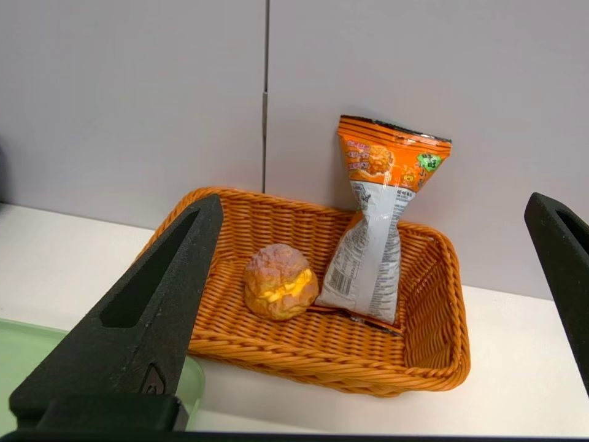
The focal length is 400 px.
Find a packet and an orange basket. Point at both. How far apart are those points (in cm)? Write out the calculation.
Packet: pixel (396, 155), depth ~ 36.7 cm
Orange basket: pixel (429, 348), depth ~ 36.6 cm
Offset across the image ~ 18.1 cm
Depth offset = 36.7 - 36.6 = 0.1 cm
Straight-line distance = sqrt(offset across the image**2 + depth offset**2) = sqrt(18.1**2 + 0.1**2) = 18.1 cm
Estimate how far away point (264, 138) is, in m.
0.409
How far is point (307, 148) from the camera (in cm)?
40.9
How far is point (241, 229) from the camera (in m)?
0.459
